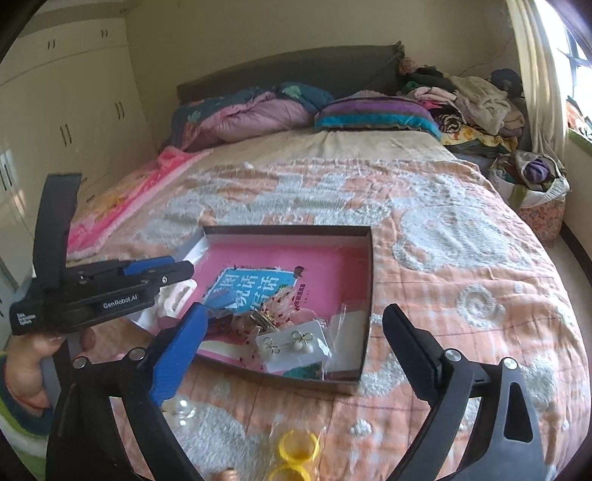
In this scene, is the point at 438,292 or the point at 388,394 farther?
the point at 438,292

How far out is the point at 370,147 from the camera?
0.765 meters

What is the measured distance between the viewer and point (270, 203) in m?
0.504

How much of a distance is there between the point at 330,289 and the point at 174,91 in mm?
2765

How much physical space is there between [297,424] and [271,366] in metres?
0.064

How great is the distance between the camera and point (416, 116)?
893 mm

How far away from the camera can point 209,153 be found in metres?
1.140

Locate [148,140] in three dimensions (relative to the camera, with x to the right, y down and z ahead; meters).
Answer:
(-1.858, -1.262, 2.296)

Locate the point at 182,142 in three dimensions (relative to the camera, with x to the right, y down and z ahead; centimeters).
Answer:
(-68.5, -59.3, 119.4)

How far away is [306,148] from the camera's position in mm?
851

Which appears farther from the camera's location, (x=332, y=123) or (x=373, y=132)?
(x=332, y=123)

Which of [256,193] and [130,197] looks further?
[130,197]

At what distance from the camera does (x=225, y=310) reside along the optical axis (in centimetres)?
25.5

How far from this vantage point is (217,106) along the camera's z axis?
3.723ft

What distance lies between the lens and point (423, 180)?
1.638 ft

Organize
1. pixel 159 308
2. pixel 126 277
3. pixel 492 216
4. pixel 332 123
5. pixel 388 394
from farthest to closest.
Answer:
pixel 332 123
pixel 492 216
pixel 159 308
pixel 388 394
pixel 126 277

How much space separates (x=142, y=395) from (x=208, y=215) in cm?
48.8

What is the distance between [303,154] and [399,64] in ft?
4.796

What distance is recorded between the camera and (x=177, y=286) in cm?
28.9

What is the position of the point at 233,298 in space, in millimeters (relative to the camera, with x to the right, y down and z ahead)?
(-72, 66, 255)

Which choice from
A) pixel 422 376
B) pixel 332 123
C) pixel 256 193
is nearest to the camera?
pixel 422 376

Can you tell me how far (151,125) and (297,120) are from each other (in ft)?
7.273

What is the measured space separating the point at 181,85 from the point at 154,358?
105.07 inches
